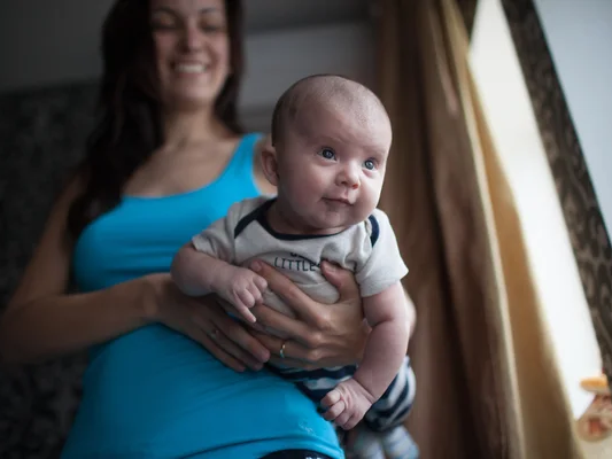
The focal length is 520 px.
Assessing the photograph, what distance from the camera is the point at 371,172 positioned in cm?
59

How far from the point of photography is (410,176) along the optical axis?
3.93 feet

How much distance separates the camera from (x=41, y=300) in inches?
36.3

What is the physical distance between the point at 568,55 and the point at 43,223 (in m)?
1.79

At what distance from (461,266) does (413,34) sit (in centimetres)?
69

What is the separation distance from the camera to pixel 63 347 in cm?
87

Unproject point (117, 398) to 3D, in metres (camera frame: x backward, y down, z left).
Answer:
(-0.76, 0.25, 0.28)

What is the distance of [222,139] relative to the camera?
1.15 meters

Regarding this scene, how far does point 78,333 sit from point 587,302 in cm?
79

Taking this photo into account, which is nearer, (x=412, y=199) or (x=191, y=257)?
(x=191, y=257)

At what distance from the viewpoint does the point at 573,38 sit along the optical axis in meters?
0.85

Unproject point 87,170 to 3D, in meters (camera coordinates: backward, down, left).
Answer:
(-1.11, -0.13, 0.47)

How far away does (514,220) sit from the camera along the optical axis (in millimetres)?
993

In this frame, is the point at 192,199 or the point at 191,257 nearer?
the point at 191,257

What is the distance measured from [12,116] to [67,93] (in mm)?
235

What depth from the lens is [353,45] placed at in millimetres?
1701

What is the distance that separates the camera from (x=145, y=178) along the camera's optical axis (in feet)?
3.44

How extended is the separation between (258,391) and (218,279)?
19 cm

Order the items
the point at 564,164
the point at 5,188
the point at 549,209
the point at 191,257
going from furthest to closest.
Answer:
the point at 5,188 → the point at 549,209 → the point at 564,164 → the point at 191,257

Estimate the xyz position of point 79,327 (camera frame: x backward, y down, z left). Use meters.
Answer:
(-0.85, 0.16, 0.37)

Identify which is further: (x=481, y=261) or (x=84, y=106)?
(x=84, y=106)

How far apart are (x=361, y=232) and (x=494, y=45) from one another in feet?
2.75

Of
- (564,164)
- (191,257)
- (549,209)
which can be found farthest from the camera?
(549,209)
